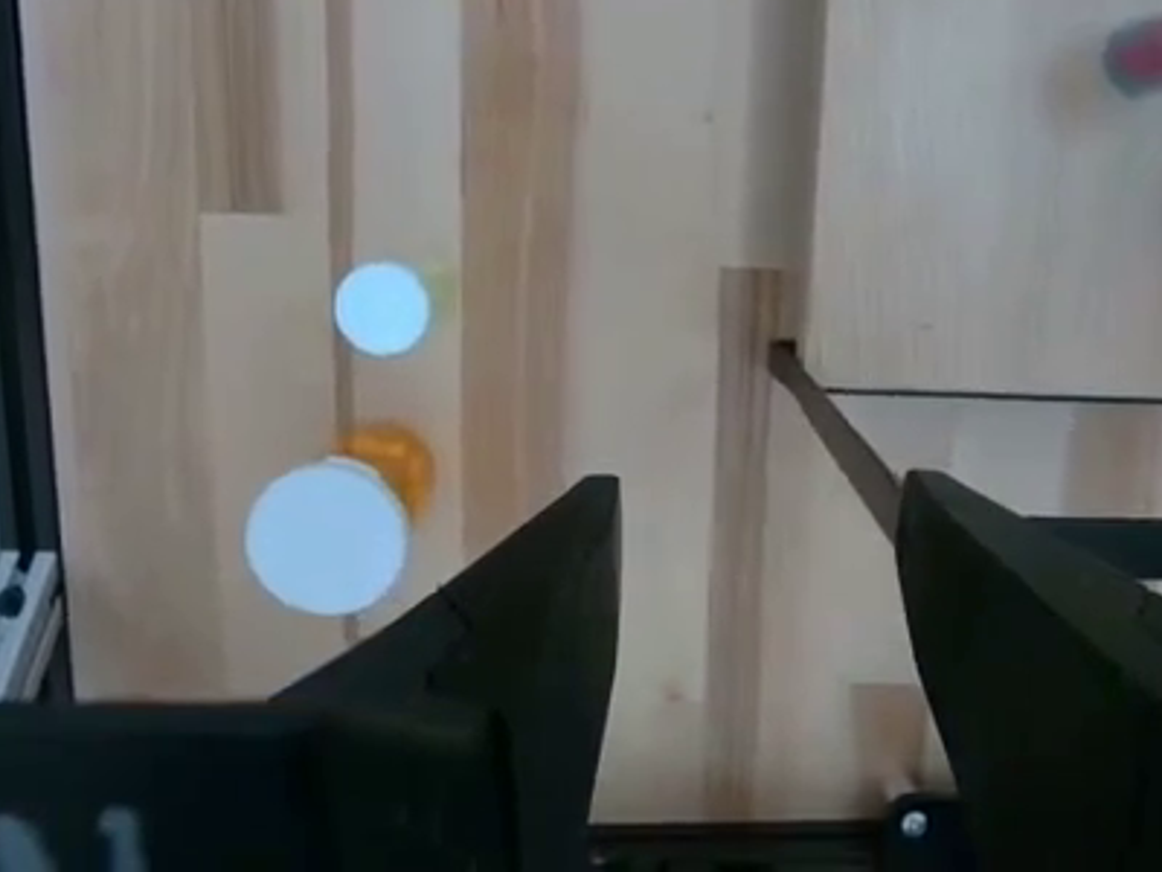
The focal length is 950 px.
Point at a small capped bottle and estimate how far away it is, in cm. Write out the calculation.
Pixel: (379, 309)
Opposite edges: (335, 309), (431, 309)
Apparent size = 431 - 335 = 96 px
Real size ≈ 2.7 cm
Distance from the camera = focal length * real size / apparent size = 950 * 2.7 / 96 = 26.7 cm
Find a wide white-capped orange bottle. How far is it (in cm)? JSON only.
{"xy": [329, 533], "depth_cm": 26.8}
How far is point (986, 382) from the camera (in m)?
0.30
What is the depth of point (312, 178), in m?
0.32
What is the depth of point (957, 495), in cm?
9.8
